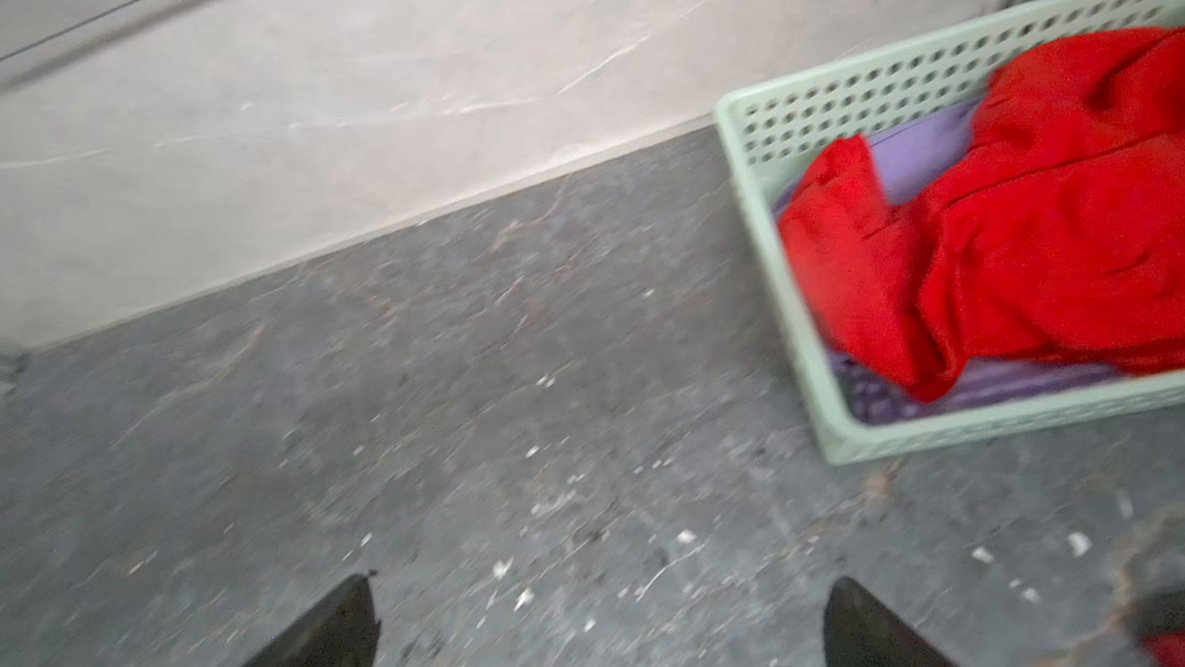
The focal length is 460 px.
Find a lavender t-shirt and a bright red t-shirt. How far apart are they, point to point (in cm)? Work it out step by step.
Lavender t-shirt: at (924, 146), depth: about 33.8 cm
Bright red t-shirt: at (1073, 230), depth: about 25.2 cm
Gap in the image plane: about 7.9 cm
Depth gap = 33.8 - 25.2 = 8.6 cm
Distance = sqrt(gap in the image plane^2 + depth gap^2) = sqrt(7.9^2 + 8.6^2) = 11.7 cm
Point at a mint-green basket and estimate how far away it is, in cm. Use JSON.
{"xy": [860, 85], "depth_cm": 33.9}
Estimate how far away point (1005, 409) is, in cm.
20.5
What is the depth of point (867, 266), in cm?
25.7
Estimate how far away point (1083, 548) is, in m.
0.24
